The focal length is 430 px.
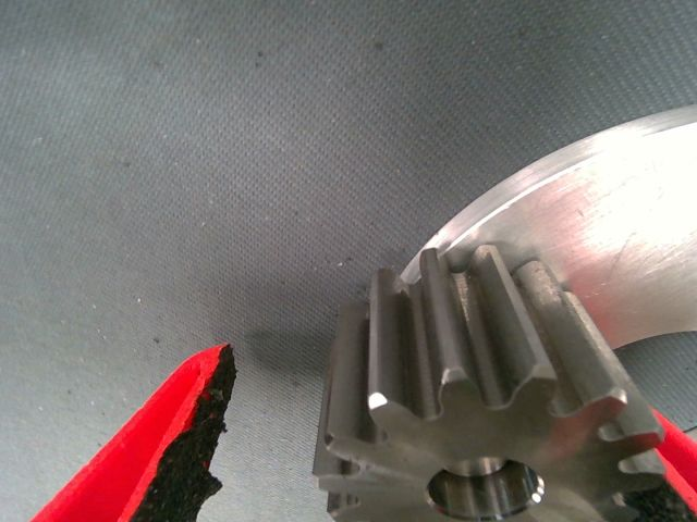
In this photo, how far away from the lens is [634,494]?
68mm

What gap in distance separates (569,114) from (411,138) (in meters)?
0.026

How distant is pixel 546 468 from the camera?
0.065 m

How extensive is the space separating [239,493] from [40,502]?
79 mm

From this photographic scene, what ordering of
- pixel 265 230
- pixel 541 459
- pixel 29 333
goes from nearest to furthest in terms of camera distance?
pixel 541 459 → pixel 265 230 → pixel 29 333

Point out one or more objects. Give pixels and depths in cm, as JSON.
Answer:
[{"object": "larger gear", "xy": [479, 382], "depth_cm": 6.0}]

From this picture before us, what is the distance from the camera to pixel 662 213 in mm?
75

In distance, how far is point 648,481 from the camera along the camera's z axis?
65 mm

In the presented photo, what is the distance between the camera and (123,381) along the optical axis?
0.115 meters

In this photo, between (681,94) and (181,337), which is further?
(181,337)

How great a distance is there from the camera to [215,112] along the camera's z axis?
0.073 meters

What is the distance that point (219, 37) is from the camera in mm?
67

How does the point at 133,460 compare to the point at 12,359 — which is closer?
the point at 133,460

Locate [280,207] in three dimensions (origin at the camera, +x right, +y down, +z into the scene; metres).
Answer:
(-0.015, -0.012, 0.082)

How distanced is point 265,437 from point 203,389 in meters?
0.043

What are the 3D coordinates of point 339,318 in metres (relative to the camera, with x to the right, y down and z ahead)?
(-0.004, 0.011, 0.091)

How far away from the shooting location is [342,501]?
0.075 m
